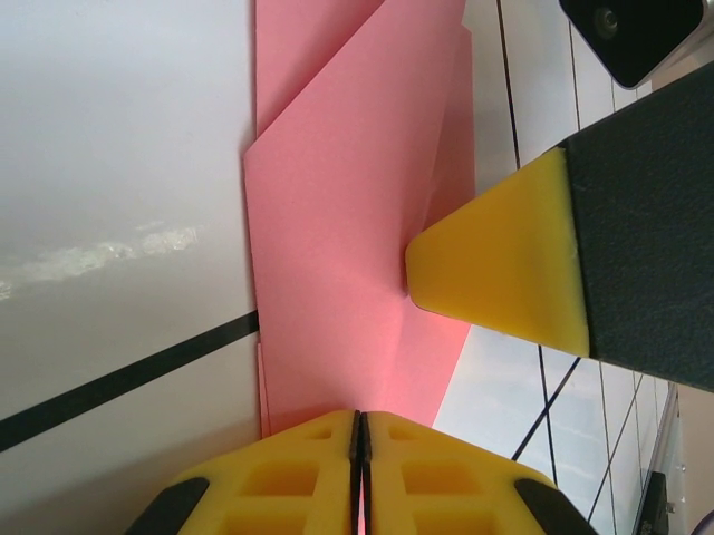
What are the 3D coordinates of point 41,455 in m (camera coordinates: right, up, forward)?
(-0.043, -0.025, 0.060)

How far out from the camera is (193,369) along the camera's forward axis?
7.7 cm

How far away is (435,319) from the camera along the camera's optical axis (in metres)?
0.134

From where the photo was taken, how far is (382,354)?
11.2cm

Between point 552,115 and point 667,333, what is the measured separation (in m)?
0.185

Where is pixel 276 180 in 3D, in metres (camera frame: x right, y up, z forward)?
(-0.016, 0.018, 0.090)

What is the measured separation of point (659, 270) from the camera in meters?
0.067

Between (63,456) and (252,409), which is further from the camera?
(252,409)

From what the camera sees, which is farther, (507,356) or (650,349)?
(507,356)

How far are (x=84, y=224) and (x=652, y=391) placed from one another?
0.523m

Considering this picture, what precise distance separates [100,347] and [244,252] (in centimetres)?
3.0

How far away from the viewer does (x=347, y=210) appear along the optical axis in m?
0.104

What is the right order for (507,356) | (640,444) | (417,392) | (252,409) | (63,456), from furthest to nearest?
(640,444) > (507,356) > (417,392) > (252,409) > (63,456)

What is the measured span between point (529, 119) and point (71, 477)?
0.671 ft

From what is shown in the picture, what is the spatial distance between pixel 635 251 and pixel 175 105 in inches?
3.11

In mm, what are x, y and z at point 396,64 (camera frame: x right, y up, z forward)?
(11, 56, 119)

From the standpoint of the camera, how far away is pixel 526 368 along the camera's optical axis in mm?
190

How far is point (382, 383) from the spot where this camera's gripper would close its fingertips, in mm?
20

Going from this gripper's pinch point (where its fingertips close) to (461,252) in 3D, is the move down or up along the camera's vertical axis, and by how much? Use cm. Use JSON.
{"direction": "up", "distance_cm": 3.8}

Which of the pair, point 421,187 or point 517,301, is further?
point 421,187

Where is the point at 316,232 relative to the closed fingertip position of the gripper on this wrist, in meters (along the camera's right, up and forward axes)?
(-0.010, 0.042, 0.003)

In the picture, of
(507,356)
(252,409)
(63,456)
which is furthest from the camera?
(507,356)

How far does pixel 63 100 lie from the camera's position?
0.204ft

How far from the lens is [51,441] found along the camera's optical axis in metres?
0.061

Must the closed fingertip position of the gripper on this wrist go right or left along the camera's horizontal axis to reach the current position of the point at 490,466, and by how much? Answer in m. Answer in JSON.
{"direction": "right", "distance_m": 0.020}

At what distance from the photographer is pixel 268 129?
88 millimetres
